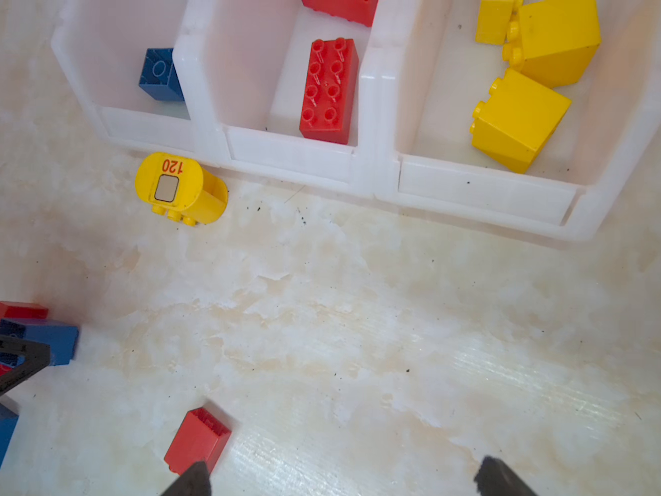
Prompt: Were the blue lego seen at x=157, y=80 swapped with the blue brick seen at x=54, y=332, would the blue lego seen at x=157, y=80 move toward the left side of the frame?
(1) no
(2) yes
Response: 2

Prompt: Which way in the image should the binned yellow brick seen at x=522, y=113 be dragged so it ends up nearer the small red lego seen at x=201, y=437, right or left?
(1) right
(2) left
Response: 2

Prompt: In a top-to-bottom list of what's in the photo, would the blue lego seen at x=157, y=80 be placed ahead of the blue brick seen at x=54, y=332?
(1) yes
(2) no
Response: 1

Prompt: If the image were rotated a full 360 degrees, which side would the small red lego seen at x=201, y=437 be on, left or right?
(1) right
(2) left
Response: 2

Prompt: Sweeping your eyes right to left across the picture, which one do you see second, the blue brick seen at x=54, y=332 or the binned yellow brick seen at x=522, y=113?
(1) the blue brick
(2) the binned yellow brick
Response: 1

Prompt: If the camera image were mistakenly flipped horizontally, would the blue lego seen at x=157, y=80 appear to the left or right of the gripper?
(1) right
(2) left
Response: 1

